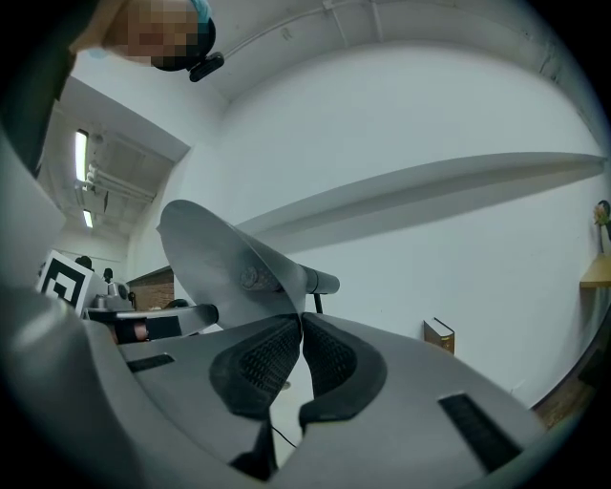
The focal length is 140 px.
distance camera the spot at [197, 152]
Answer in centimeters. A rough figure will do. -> 71 cm or so.
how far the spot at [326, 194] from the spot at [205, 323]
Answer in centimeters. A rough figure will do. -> Somewhere around 49 cm.
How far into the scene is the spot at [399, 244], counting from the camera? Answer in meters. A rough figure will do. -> Estimated at 0.49 m.
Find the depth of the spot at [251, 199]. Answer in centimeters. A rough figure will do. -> Maybe 61 cm.
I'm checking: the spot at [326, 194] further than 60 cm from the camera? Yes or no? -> No.
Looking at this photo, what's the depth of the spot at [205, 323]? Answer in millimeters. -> Approximately 122 mm.
